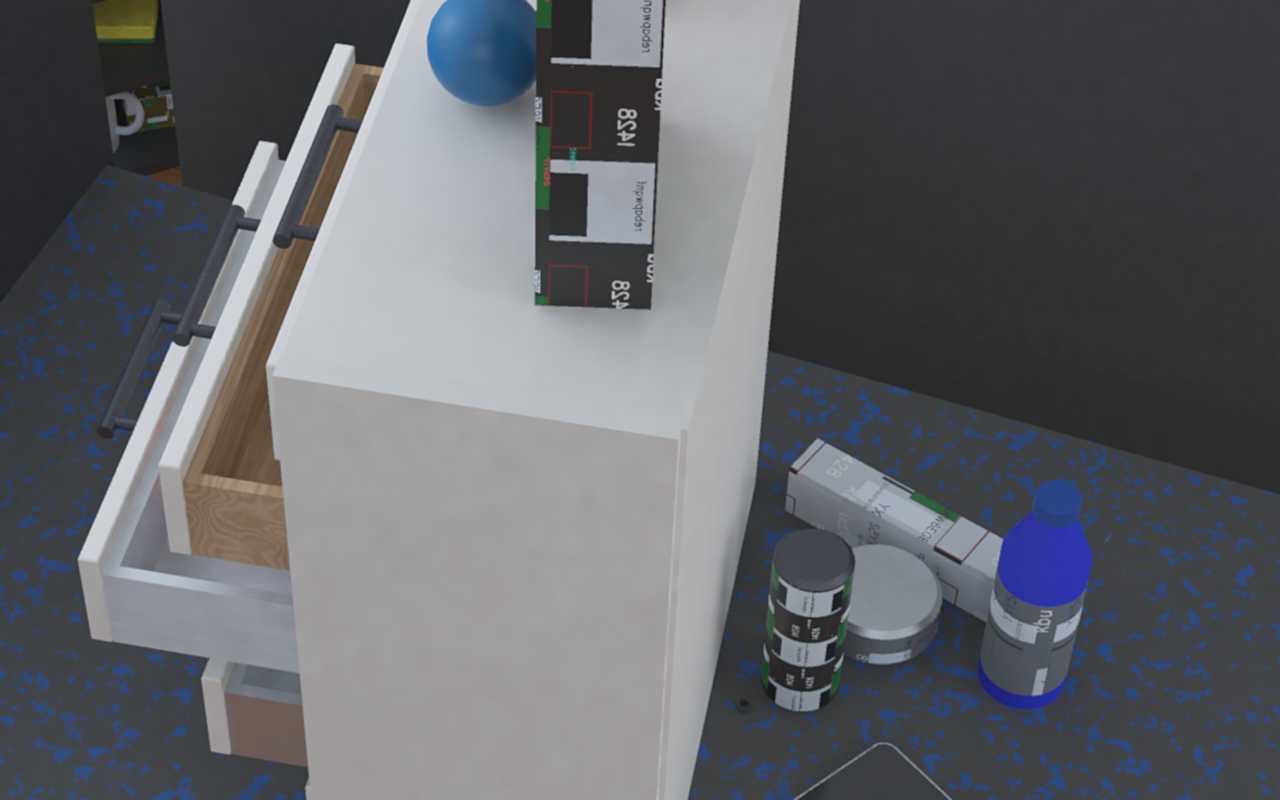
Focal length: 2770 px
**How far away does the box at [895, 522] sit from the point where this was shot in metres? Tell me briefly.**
1.92 m, roughly.

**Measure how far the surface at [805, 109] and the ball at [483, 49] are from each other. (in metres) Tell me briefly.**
Looks like 0.65 m.

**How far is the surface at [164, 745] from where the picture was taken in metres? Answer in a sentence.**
The surface at [164, 745] sits about 1.82 m away.

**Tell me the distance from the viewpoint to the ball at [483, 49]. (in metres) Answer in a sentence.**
I'd say 1.50 m.

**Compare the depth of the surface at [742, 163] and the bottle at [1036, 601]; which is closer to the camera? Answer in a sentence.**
The closer one is the surface at [742, 163].

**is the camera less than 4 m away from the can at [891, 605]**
Yes.

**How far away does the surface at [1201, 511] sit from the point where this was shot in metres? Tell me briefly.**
Estimated at 2.00 m.

